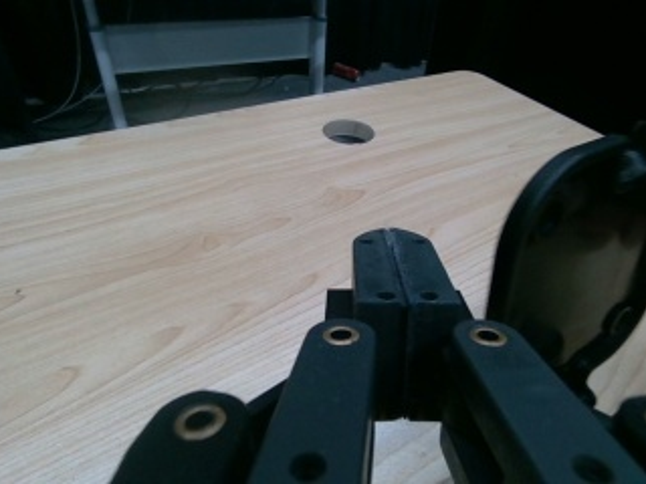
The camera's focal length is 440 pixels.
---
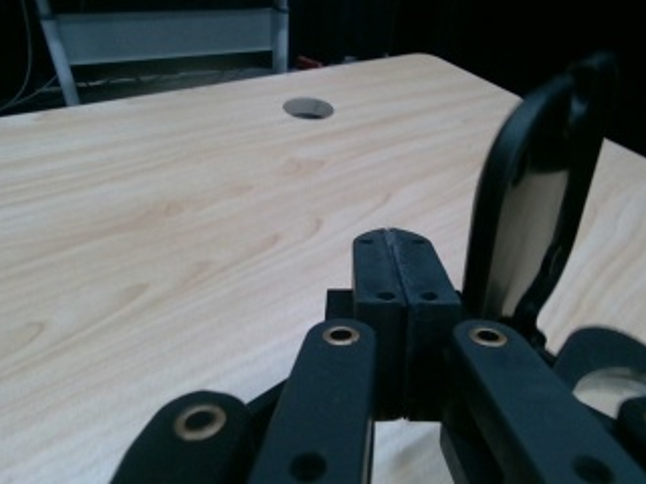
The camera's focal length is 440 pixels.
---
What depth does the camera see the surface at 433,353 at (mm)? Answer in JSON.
{"result_mm": 82}
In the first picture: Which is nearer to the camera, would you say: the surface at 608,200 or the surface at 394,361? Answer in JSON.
{"result": "surface at 394,361"}
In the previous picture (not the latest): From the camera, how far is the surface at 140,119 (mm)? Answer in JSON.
{"result_mm": 1630}
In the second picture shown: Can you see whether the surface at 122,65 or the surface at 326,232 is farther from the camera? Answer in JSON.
{"result": "surface at 122,65"}
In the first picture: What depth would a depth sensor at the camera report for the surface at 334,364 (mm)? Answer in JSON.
{"result_mm": 66}
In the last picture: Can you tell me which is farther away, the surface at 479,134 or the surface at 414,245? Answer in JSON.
{"result": "surface at 479,134"}
